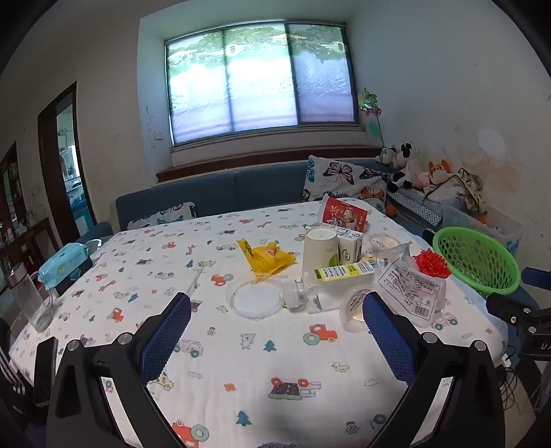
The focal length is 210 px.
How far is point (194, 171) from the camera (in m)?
1.656
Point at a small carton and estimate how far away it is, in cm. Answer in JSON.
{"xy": [349, 238], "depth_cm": 35.0}
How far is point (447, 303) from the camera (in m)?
0.246
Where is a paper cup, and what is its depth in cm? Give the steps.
Location: (320, 241)
Opposite edges: (303, 250), (338, 250)
Span in pixels = 338 - 303 = 35 px
Actual span ≈ 5.5 cm
Depth = focal length · actual span / span in pixels = 210 · 5.5 / 35 = 33.0 cm
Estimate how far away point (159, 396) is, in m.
0.173
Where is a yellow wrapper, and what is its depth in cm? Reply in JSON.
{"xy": [268, 258], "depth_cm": 39.1}
